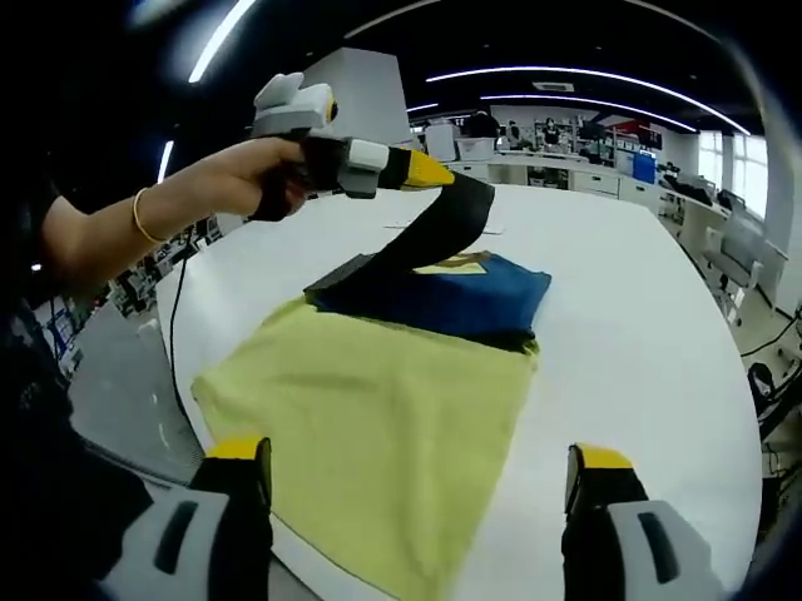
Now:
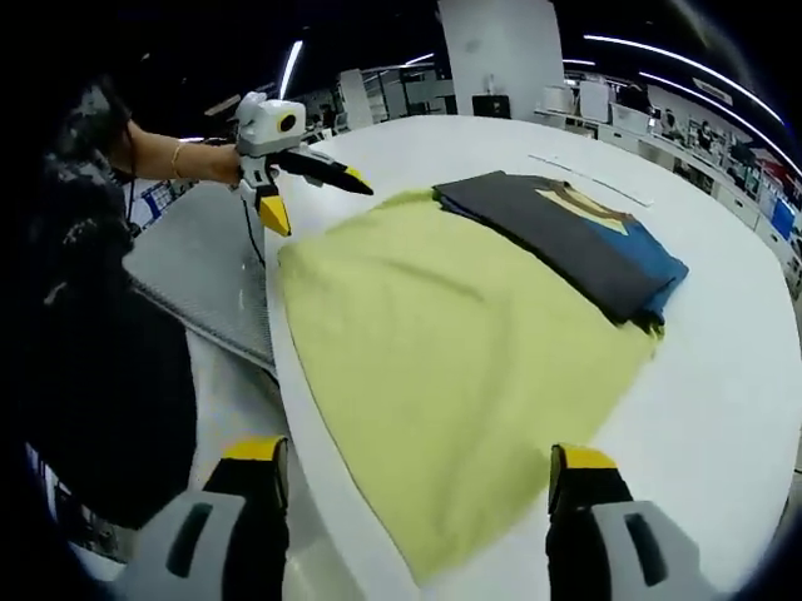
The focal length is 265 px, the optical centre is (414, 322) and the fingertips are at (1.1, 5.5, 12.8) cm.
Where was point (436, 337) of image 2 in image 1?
[346, 429]
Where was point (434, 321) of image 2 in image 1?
[339, 417]
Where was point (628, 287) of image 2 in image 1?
[495, 320]
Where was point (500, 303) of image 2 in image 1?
[389, 382]
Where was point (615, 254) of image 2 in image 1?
[477, 296]
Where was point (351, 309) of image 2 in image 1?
[271, 426]
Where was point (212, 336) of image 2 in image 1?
[160, 479]
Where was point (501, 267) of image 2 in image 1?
[379, 351]
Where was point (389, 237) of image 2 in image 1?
[280, 352]
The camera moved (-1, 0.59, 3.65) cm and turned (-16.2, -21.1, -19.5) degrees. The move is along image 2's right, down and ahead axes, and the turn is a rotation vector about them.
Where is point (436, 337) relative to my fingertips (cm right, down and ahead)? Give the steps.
In image 1: (346, 429)
Lens distortion: small
Corrected for the turn = (346, 429) rotated by (16.2, 21.1, 19.5) degrees = (428, 337)
Parallax in x = 428 - 436 = -8 px, too small to triangulate
Estimated depth: about 18.8 cm
Right of the camera = (x - centre x) * depth / focal length = (436 - 414) * 18.8 / 265 = 1.6 cm
Down from the camera = (y - centre y) * depth / focal length = (337 - 322) * 18.8 / 265 = 1.1 cm
Offset = (right, down, depth) - fingertips = (1.6, 1.1, 18.8) - (1.1, 5.5, 12.8) = (0.5, -4.4, 6.0) cm
Between the fingers? no
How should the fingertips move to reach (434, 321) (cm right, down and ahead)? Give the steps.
In image 1: (339, 417)
Lens distortion: small
Corrected for the turn = (339, 417) rotated by (16.2, 21.1, 19.5) degrees = (426, 325)
Parallax in x = 426 - 434 = -8 px, too small to triangulate
Estimated depth: about 19.9 cm
Right of the camera = (x - centre x) * depth / focal length = (434 - 414) * 19.9 / 265 = 1.5 cm
Down from the camera = (y - centre y) * depth / focal length = (321 - 322) * 19.9 / 265 = -0.1 cm
Offset = (right, down, depth) - fingertips = (1.5, -0.1, 19.9) - (1.1, 5.5, 12.8) = (0.4, -5.6, 7.1) cm
Between the fingers? no
